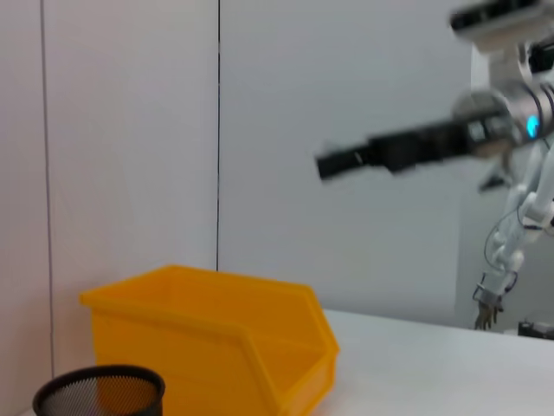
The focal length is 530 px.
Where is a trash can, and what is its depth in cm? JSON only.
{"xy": [108, 396], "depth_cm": 38.6}
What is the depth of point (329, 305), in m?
0.873
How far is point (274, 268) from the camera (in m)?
0.896
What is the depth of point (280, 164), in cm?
87.2
